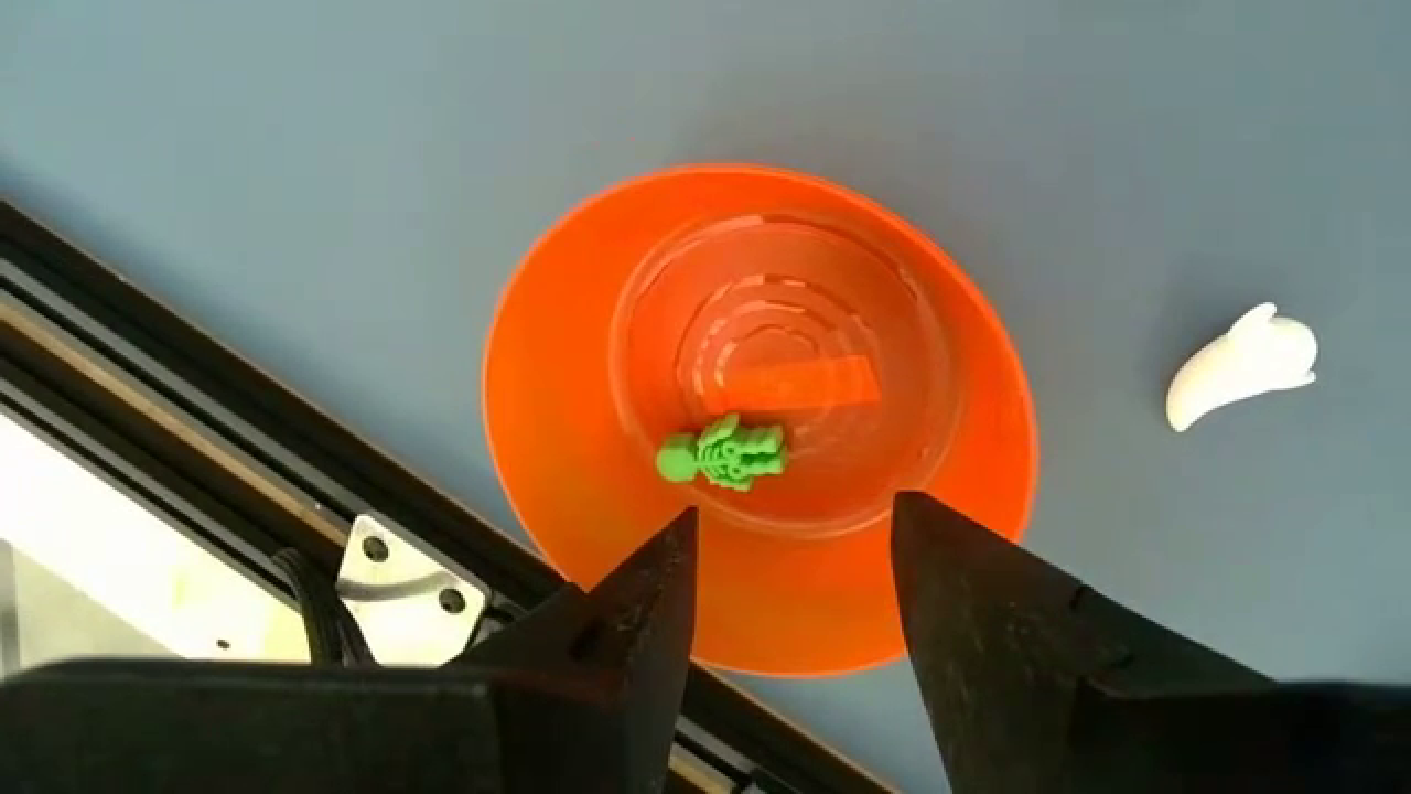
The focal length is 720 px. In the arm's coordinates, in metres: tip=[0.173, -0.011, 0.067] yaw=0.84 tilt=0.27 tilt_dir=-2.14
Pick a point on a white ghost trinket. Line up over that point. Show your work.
White ghost trinket: at (1240, 369)
Spot straight below the gripper: (836, 364)
Error right in the picture ≈ 0.084 m
Error up in the picture ≈ 0.010 m
Picture right, in the arm's axes = (cos(yaw), sin(yaw)) = (cos(0.84), sin(0.84)) = (0.667, 0.745)
Picture up, in the arm's axes = (-sin(yaw), cos(yaw)) = (-0.745, 0.667)
Move = error right * picture right + error up * picture up = 0.084 * (0.667, 0.745) + 0.010 * (-0.745, 0.667) = (0.049, 0.069) m
Target = tip + move = (0.173, -0.011) + (0.049, 0.069) = (0.222, 0.058) m
Distance to move = sqrt(0.049^2 + 0.069^2) = 0.085 m
Already lined up (within 0.02 m)? 0.085 >= 0.02, so no
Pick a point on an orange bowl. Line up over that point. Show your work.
Orange bowl: at (759, 409)
Spot straight below the gripper: (836, 364)
Error right in the picture ≈ -0.021 m
Error up in the picture ≈ -0.014 m
Picture right, in the arm's axes = (cos(yaw), sin(yaw)) = (cos(0.84), sin(0.84)) = (0.667, 0.745)
Picture up, in the arm's axes = (-sin(yaw), cos(yaw)) = (-0.745, 0.667)
Move = error right * picture right + error up * picture up = -0.021 * (0.667, 0.745) + (-0.014) * (-0.745, 0.667) = (-0.004, -0.025) m
Target = tip + move = (0.173, -0.011) + (-0.004, -0.025) = (0.169, -0.036) m
Distance to move = sqrt((-0.004)^2 + (-0.025)^2) = 0.025 m
Already lined up (within 0.02 m)? 0.025 >= 0.02, so no
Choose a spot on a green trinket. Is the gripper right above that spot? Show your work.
Green trinket: at (722, 455)
Spot straight below the gripper: (836, 364)
Error right in the picture ≈ -0.027 m
Error up in the picture ≈ -0.023 m
Picture right, in the arm's axes = (cos(yaw), sin(yaw)) = (cos(0.84), sin(0.84)) = (0.667, 0.745)
Picture up, in the arm's axes = (-sin(yaw), cos(yaw)) = (-0.745, 0.667)
Move = error right * picture right + error up * picture up = -0.027 * (0.667, 0.745) + (-0.023) * (-0.745, 0.667) = (-0.001, -0.035) m
Target = tip + move = (0.173, -0.011) + (-0.001, -0.035) = (0.172, -0.046) m
Distance to move = sqrt((-0.001)^2 + (-0.035)^2) = 0.035 m
Lined up (within 0.02 m)? 0.035 >= 0.02, so no
